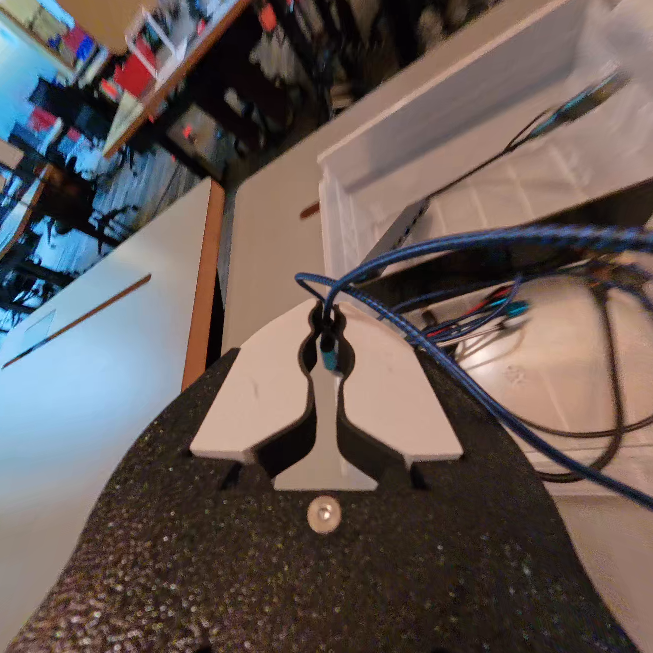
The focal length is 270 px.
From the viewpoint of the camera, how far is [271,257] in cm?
42.5

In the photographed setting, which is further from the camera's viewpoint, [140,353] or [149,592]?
[140,353]

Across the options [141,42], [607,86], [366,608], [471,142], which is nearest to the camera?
[366,608]

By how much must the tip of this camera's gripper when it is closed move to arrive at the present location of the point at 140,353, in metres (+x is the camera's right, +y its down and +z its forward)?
(-0.306, 0.056, 0.309)

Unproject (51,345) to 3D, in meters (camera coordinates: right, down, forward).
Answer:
(-0.729, 0.051, 0.726)

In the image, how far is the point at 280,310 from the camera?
14.83 inches

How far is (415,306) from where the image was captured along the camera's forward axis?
0.265 metres

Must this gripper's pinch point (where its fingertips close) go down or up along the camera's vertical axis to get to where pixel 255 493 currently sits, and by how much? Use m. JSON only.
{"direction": "down", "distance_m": 0.042}

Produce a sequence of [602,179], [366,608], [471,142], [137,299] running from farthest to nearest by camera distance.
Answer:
[137,299] → [471,142] → [602,179] → [366,608]

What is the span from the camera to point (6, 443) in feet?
2.174

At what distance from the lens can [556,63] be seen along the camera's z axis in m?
0.212

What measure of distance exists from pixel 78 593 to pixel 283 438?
0.040 metres

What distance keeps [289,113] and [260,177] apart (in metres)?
1.763

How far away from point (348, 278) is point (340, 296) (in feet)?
0.361

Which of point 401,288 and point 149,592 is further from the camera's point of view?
point 401,288

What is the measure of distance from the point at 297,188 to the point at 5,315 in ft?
17.249

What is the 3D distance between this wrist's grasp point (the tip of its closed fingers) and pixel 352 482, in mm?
193

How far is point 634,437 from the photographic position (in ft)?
0.568

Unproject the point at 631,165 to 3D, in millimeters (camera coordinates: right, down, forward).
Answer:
(198, -105, 178)

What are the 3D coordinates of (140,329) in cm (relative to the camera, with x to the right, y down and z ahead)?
(-32.5, 0.5, 48.0)

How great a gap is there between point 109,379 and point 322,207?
489mm

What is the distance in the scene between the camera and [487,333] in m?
0.233

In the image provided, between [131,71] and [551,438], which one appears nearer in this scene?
[551,438]

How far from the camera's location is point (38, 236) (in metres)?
2.331

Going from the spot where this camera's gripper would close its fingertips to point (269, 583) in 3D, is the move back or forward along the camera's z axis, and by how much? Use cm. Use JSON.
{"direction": "back", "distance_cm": 10.2}

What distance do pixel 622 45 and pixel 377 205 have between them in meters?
0.214

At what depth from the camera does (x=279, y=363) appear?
3.46 inches
